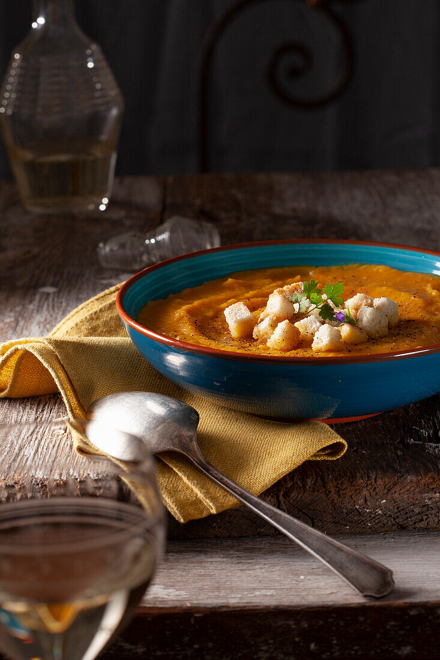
Q: Please report the distance between the lens and the metal spoon at (182, 440). Report lengths in cm.
A: 61.9 cm
Q: Which sits in front relative to the camera, the spoon handle at (313, 541) or the parsley leaf garnish at (320, 299)?
A: the spoon handle
